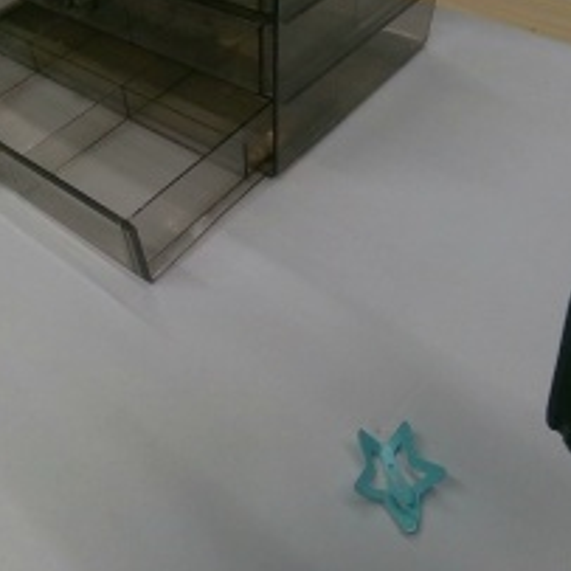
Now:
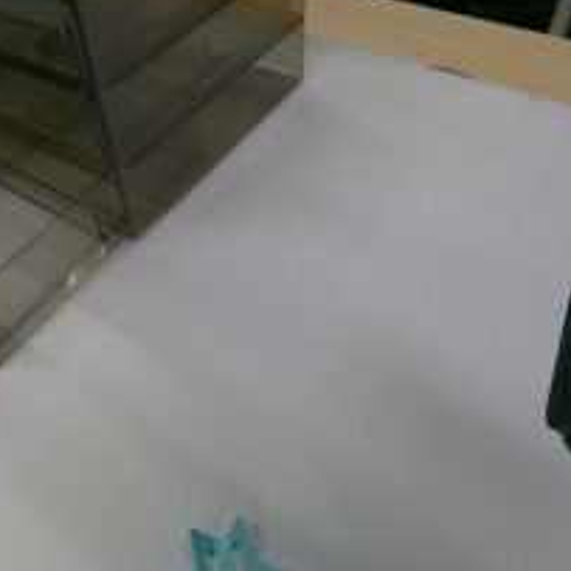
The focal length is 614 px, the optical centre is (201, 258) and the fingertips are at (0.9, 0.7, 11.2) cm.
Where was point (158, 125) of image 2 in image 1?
[313, 66]
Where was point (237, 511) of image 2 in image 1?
[400, 418]
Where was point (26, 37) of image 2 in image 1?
out of view
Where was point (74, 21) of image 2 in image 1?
out of view
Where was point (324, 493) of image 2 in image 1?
[480, 410]
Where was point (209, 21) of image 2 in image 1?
out of view
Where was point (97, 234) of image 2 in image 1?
[240, 171]
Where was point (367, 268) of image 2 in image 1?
[500, 218]
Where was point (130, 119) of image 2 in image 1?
[293, 57]
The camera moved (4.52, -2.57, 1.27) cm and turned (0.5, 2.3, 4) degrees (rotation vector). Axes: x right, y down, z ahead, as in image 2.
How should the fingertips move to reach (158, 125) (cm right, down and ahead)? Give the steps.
In image 1: (313, 66)
Lens distortion: small
With the camera's turn undone = (313, 66) rotated by (-0.5, -2.3, -4) degrees = (274, 67)
Shift in x = 274 - 158 = 116 px
Pixels from centre = 274 - 201 = 73 px
Depth = (focal length · move right - pixels from centre · move ahead) / shift = (614 · 4.52 - 73 · 1.27) / 116 = (2775.28 - 92.71) / 116 = 2682.57 / 116 = 23.1 cm
Right of the camera = (x - centre x) · depth / focal length = (158 - 201) · 23.1 / 614 = -1.6 cm
Down from the camera = (y - centre y) · depth / focal length = (125 - 258) · 23.1 / 614 = -5.0 cm
From the fingertips = (right, down, depth) - fingertips = (-1.6, -5.0, 23.1) - (0.9, 0.7, 11.2) = (-2.5, -5.7, 11.9) cm
Is that point where the fingertips would close? no
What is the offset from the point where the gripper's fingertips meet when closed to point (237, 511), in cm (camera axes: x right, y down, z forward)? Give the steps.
In image 1: (400, 418)
Lens distortion: small
With the camera's turn undone = (400, 418) rotated by (-0.5, -2.3, -4) degrees = (384, 408)
Shift in x = 384 - 237 = 147 px
Pixels from centre = 384 - 201 = 183 px
Depth = (focal length · move right - pixels from centre · move ahead) / shift = (614 · 4.52 - 183 · 1.27) / 147 = (2775.28 - 232.41) / 147 = 2542.87 / 147 = 17.3 cm
Right of the camera = (x - centre x) · depth / focal length = (237 - 201) · 17.3 / 614 = 1.0 cm
Down from the camera = (y - centre y) · depth / focal length = (511 - 258) · 17.3 / 614 = 7.1 cm
From the fingertips = (right, down, depth) - fingertips = (1.0, 7.1, 17.3) - (0.9, 0.7, 11.2) = (0.1, 6.4, 6.1) cm
Is that point where the fingertips would close? no
